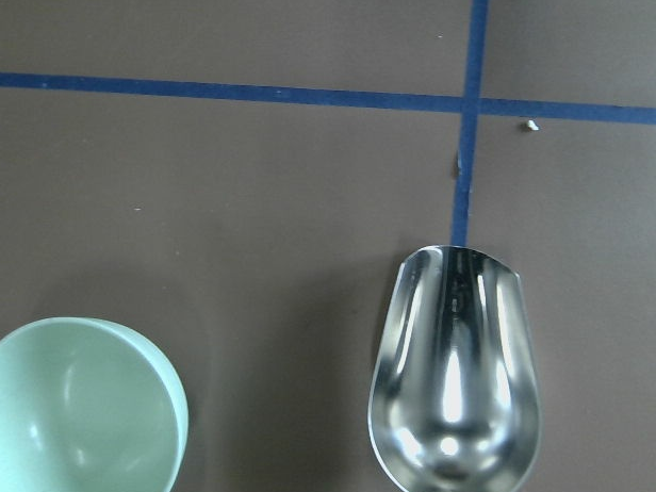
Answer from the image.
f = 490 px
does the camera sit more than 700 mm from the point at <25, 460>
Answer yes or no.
no
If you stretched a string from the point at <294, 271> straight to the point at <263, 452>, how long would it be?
Around 125 mm, point to point.
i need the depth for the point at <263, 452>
333 mm from the camera.
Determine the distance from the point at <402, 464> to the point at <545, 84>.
About 246 mm, straight-line.
